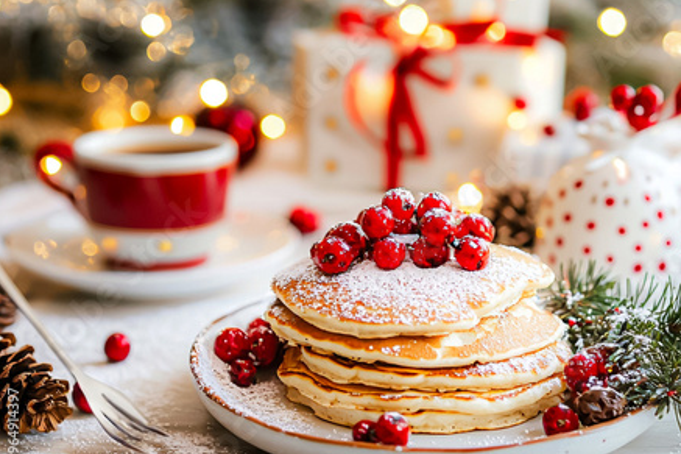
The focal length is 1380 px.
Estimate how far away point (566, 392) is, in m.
0.536
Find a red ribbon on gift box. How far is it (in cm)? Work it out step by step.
Position in the image: (413, 69)
Edge pixels: (354, 125), (490, 22)
Size in pixels = √((490 - 354)² + (125 - 22)²) = 171 px
Physical size ≈ 10.9 cm
Distance from the camera = focal length × physical size / size in pixels = 1380 × 10.9 / 171 = 88.0 cm
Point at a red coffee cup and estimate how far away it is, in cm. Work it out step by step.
Position in the image: (145, 191)
Edge pixels: (36, 167), (225, 208)
Size in pixels = √((225 - 36)² + (208 - 167)²) = 193 px
Physical size ≈ 9.8 cm
Distance from the camera = focal length × physical size / size in pixels = 1380 × 9.8 / 193 = 70.1 cm
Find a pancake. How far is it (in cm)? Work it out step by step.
Position in the image: (430, 348)
Edge pixels: (278, 336), (561, 336)
Size in pixels = 561 - 278 = 283 px
Physical size ≈ 10.9 cm
Distance from the camera = focal length × physical size / size in pixels = 1380 × 10.9 / 283 = 53.2 cm
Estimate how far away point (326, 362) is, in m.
0.528
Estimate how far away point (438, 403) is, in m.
0.516
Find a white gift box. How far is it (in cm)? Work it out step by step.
Position in the image: (435, 105)
Edge pixels: (304, 117), (563, 89)
Size in pixels = √((563 - 304)² + (117 - 89)²) = 261 px
Physical size ≈ 16.8 cm
Distance from the camera = focal length × physical size / size in pixels = 1380 × 16.8 / 261 = 88.8 cm
